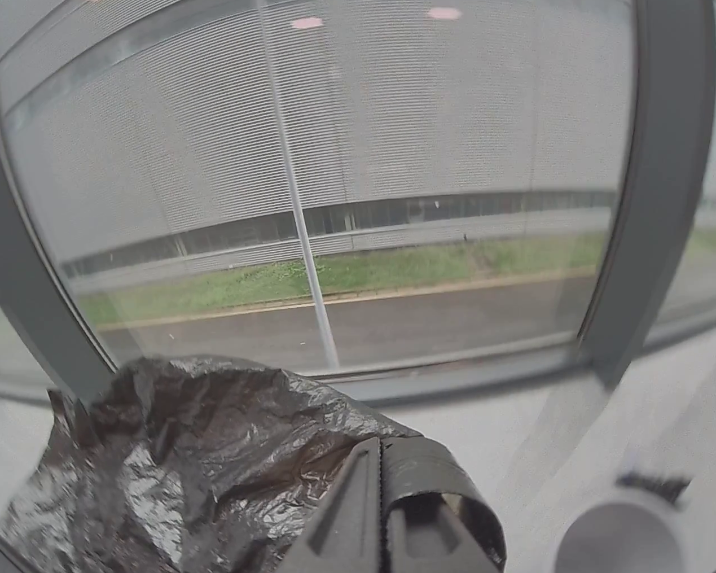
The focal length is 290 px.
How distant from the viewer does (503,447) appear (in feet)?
1.823

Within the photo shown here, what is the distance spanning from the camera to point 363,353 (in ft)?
2.243

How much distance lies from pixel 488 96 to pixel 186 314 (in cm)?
72.5

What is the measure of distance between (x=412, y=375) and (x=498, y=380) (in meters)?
0.218

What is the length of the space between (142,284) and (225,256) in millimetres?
216

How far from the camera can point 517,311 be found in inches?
25.30

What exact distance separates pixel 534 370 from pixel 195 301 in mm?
825

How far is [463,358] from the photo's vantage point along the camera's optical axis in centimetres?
71.6

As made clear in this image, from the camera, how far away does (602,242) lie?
54.6 centimetres

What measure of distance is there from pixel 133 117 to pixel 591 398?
3.804 ft

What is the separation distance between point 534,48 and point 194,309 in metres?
0.822

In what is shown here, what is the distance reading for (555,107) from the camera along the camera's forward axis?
1.331ft

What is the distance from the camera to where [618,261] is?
1.733ft

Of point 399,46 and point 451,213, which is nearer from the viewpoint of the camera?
point 399,46

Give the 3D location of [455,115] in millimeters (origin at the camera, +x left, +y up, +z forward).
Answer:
(-155, 279, 421)

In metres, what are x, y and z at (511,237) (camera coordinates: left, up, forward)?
(-0.305, 0.099, 0.536)

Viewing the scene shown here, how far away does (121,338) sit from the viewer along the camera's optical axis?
626mm

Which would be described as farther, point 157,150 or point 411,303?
point 411,303

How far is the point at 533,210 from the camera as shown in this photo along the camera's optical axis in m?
0.506

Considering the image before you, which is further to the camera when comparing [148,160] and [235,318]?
[235,318]

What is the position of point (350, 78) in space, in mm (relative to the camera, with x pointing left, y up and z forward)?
(15, 314, 389)
